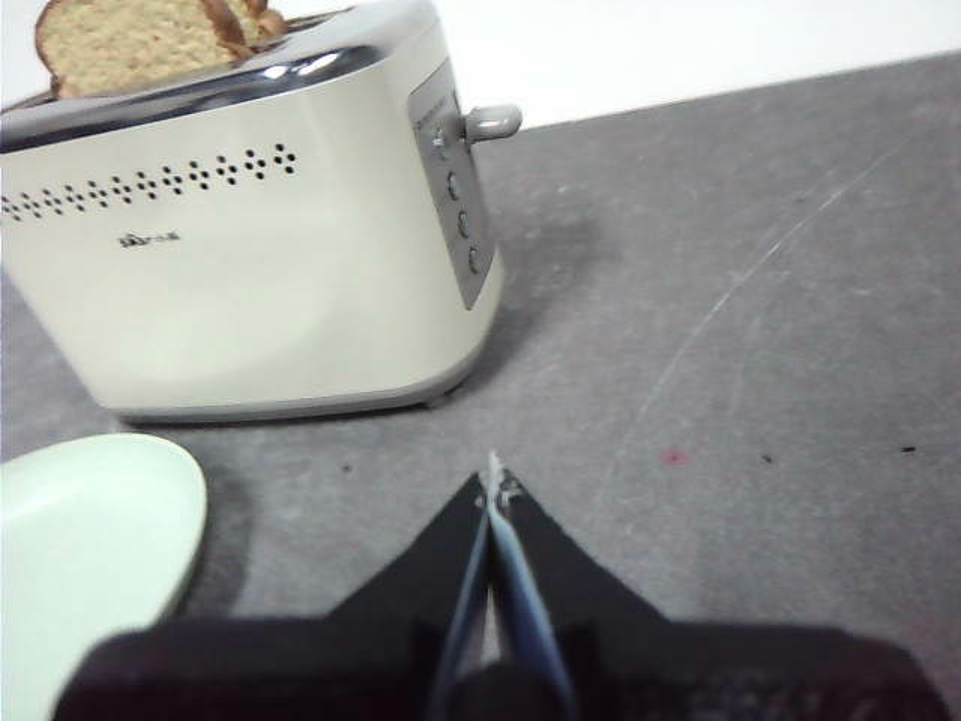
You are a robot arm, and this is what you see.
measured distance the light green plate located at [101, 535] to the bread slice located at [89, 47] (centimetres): 24.9
